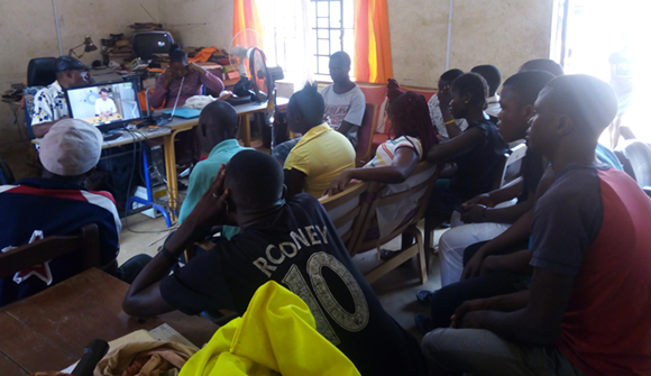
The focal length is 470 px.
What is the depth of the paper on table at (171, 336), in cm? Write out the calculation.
Edges: (161, 324), (197, 350)
Real span ≈ 11.0 cm
Span in pixels = √((197 - 161)² + (350 - 324)²) = 44 px
Depth = focal length × real span / span in pixels = 470 × 11.0 / 44 = 117.5 cm
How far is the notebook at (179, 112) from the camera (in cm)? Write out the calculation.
Edges: (163, 111), (199, 115)
Real span ≈ 29.9 cm
Span in pixels = √((199 - 163)² + (115 - 111)²) = 36 px
Depth = focal length × real span / span in pixels = 470 × 29.9 / 36 = 390.4 cm
